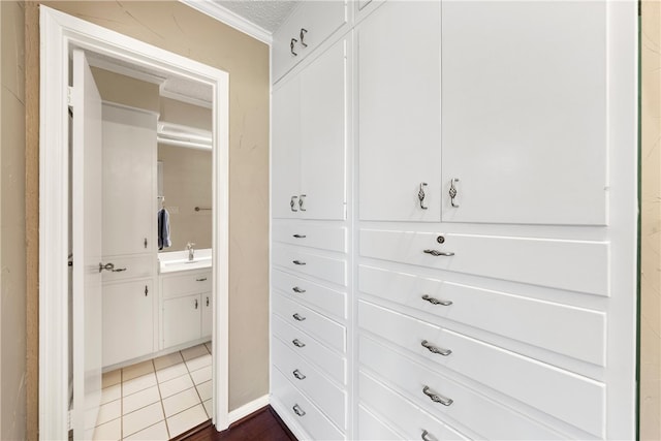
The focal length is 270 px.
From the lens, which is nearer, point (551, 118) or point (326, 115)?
point (551, 118)

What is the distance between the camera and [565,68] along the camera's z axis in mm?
642

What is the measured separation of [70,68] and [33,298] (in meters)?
1.13

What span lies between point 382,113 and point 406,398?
1091mm

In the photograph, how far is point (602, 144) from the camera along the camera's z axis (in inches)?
23.3

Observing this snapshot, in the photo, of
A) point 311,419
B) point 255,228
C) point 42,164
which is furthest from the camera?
point 255,228

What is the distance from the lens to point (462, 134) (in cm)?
83

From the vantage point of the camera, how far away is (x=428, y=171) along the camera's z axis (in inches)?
36.2

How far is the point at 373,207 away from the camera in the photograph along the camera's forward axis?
3.65ft

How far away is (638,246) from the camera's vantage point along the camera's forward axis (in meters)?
0.56

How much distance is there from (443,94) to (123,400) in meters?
2.71

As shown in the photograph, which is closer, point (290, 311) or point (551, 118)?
point (551, 118)

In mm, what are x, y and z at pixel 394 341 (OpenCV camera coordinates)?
(243, 462, 1034)

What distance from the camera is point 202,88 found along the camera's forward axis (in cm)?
258

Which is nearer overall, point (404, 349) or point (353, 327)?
point (404, 349)

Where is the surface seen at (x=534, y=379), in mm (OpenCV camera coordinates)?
(524, 409, 695)

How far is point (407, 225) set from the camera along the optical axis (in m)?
0.99

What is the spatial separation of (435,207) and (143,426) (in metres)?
2.17

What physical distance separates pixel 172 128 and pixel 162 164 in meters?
0.39

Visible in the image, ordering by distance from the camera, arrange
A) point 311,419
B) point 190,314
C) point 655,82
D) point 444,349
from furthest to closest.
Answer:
point 190,314
point 311,419
point 444,349
point 655,82

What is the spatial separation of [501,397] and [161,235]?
3072mm

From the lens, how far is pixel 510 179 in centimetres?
73

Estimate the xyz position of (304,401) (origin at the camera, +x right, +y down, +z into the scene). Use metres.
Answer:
(-0.15, 1.02, 1.52)
